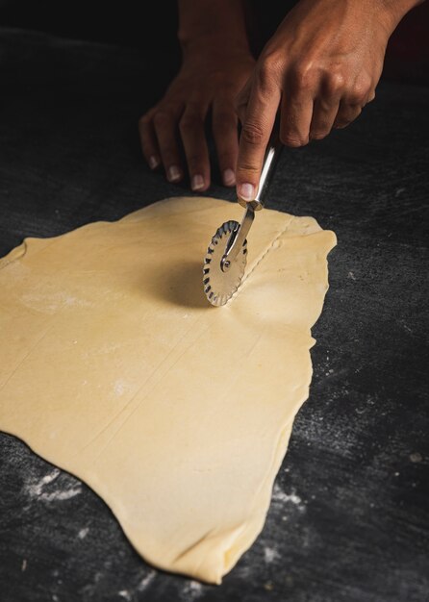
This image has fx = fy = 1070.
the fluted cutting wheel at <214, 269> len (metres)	0.056
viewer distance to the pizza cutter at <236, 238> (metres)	0.679
